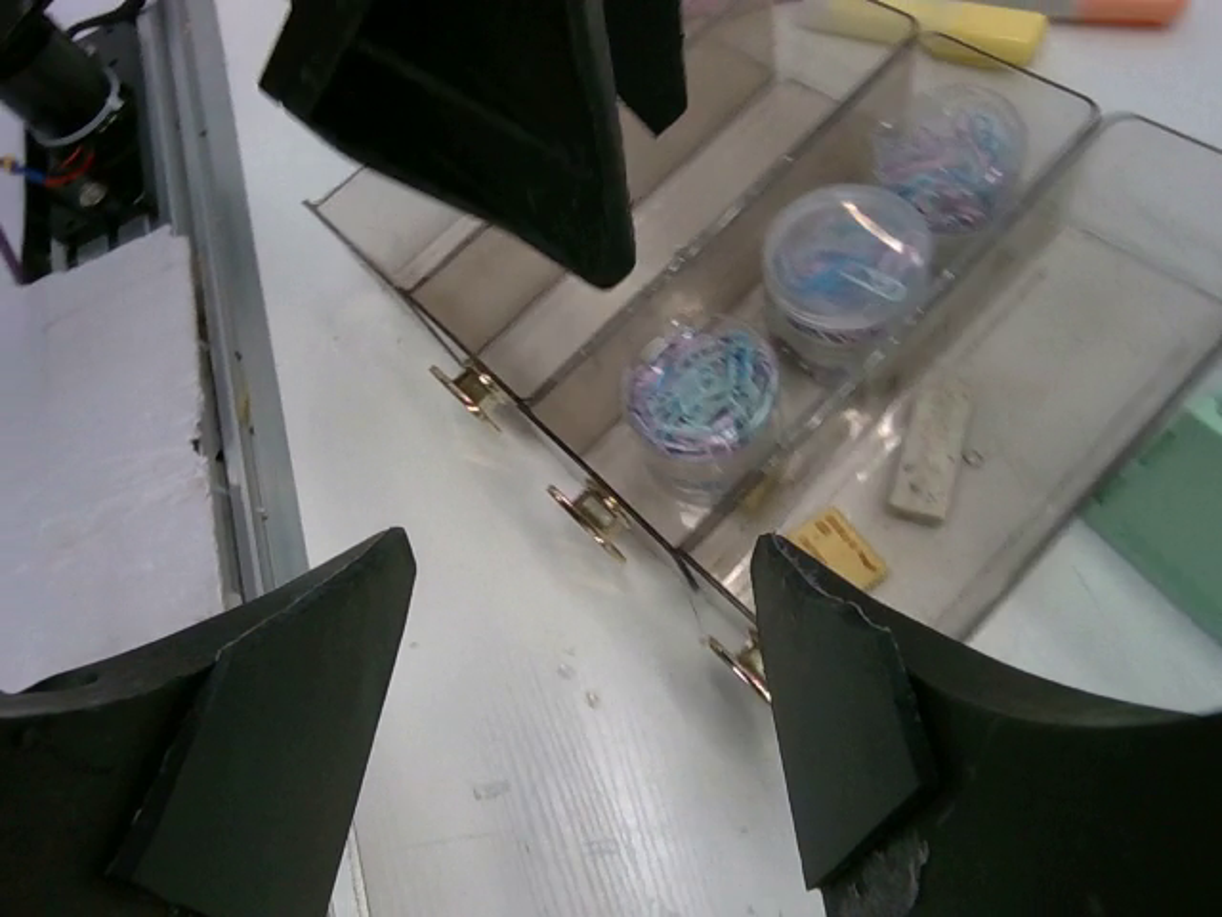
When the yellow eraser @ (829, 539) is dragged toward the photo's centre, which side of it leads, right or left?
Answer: Left
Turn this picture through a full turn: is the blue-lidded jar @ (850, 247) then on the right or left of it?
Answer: Right
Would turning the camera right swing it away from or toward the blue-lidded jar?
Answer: Toward
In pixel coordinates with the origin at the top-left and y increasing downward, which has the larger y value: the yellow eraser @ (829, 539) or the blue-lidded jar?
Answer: The yellow eraser
